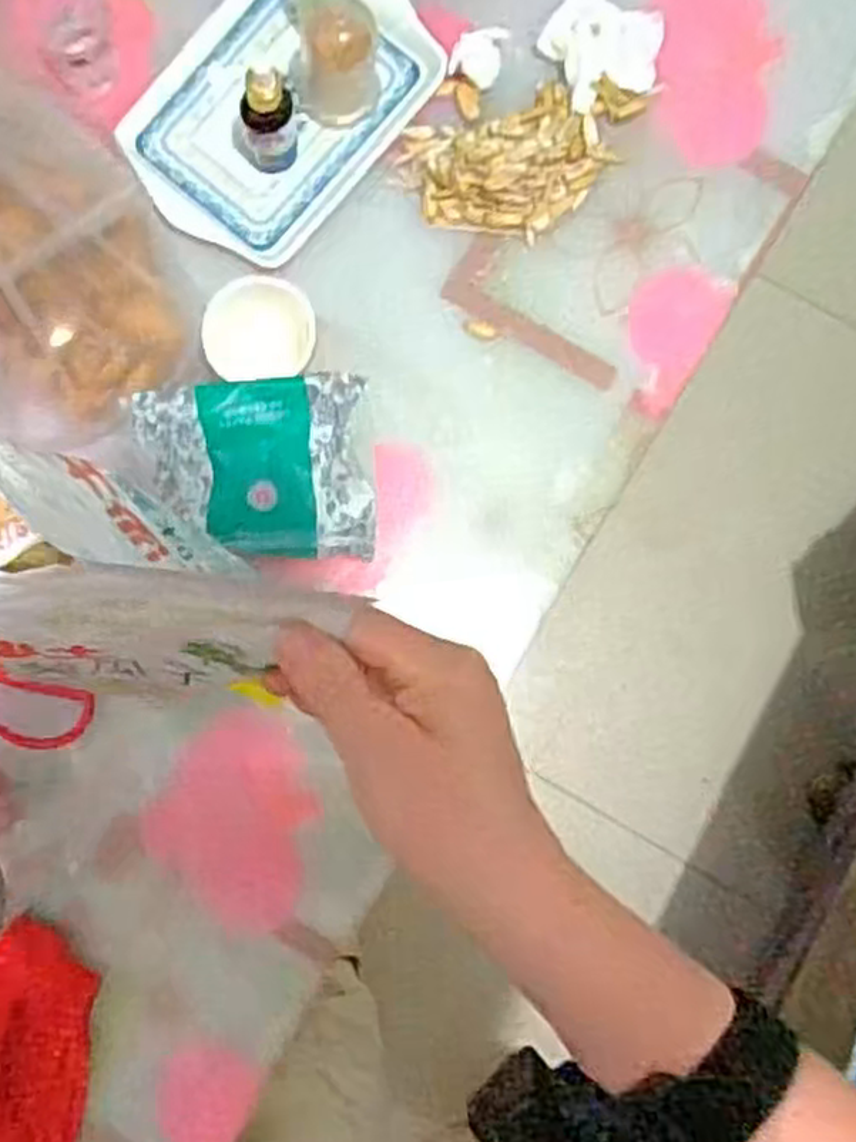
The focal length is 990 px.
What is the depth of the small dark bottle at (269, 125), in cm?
59.7
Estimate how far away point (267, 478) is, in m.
0.537
